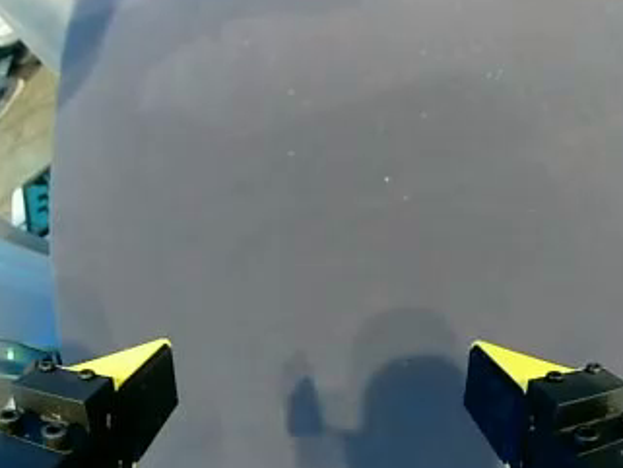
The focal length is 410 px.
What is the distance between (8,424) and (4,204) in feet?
6.295

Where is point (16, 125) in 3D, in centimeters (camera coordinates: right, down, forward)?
(-147.0, -50.1, 158.6)

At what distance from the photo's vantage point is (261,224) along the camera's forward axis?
0.298m

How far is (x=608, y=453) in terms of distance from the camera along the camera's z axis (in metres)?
0.054

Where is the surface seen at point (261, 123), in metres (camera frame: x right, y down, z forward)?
(-0.041, -0.089, 0.321)

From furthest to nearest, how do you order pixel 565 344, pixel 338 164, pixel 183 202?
pixel 183 202 > pixel 338 164 > pixel 565 344

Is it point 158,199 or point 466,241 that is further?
point 158,199

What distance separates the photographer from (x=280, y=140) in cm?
31.2

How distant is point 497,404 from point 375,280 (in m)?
0.174

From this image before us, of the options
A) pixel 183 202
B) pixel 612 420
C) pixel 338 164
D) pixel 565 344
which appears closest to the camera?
pixel 612 420

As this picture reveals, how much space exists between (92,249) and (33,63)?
6.891 feet

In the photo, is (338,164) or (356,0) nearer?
(338,164)

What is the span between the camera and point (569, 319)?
23.0 cm

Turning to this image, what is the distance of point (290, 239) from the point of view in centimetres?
29.0

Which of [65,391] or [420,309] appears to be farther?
[420,309]

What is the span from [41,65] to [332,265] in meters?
2.175

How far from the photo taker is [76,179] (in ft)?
1.167

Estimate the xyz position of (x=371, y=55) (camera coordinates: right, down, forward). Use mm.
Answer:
(50, -148, 315)

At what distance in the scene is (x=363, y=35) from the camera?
1.056ft

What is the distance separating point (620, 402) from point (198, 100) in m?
0.361

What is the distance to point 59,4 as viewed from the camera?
75.4 cm

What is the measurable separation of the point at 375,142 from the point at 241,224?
116 millimetres

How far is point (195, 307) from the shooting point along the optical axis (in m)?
0.293
